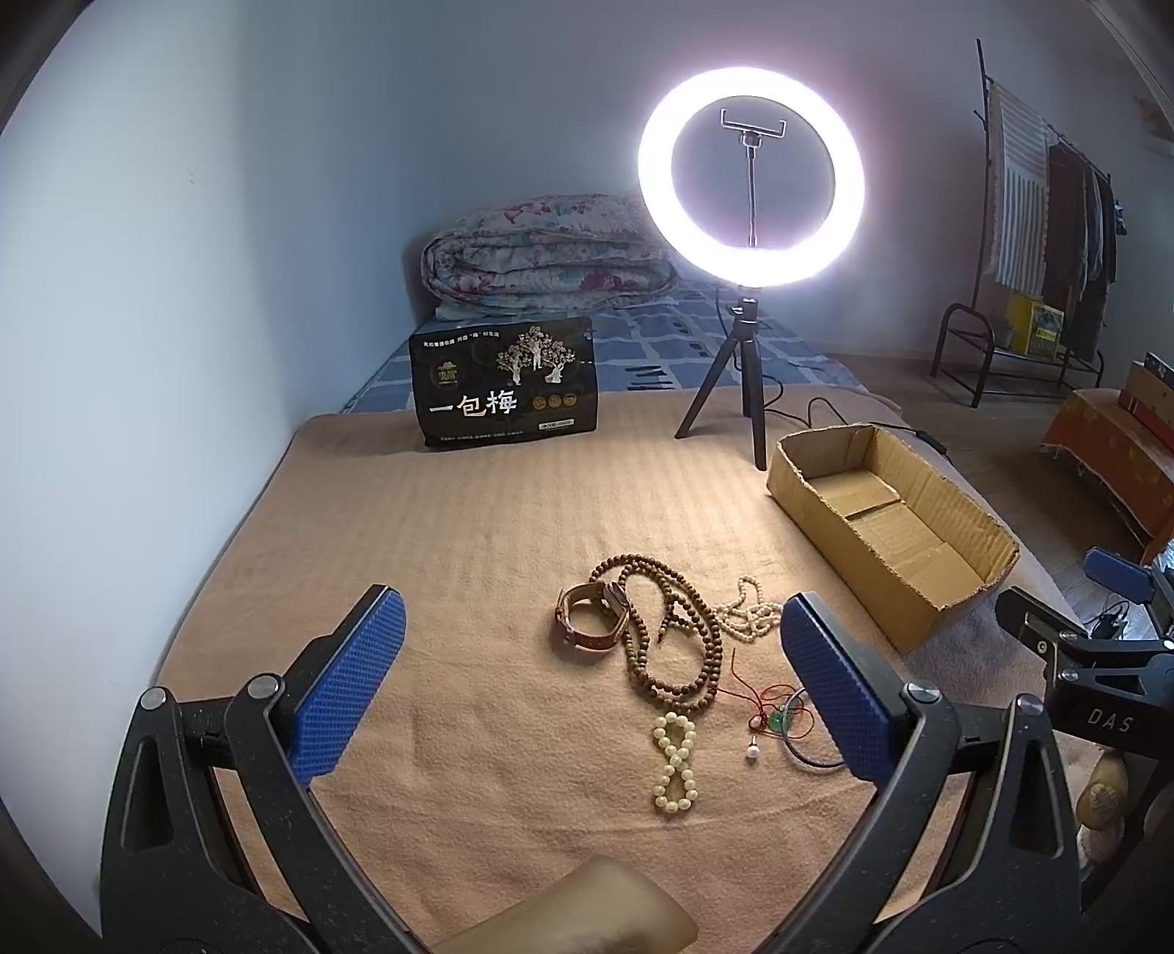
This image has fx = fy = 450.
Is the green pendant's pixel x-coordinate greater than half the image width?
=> yes
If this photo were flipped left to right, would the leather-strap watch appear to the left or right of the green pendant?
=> right
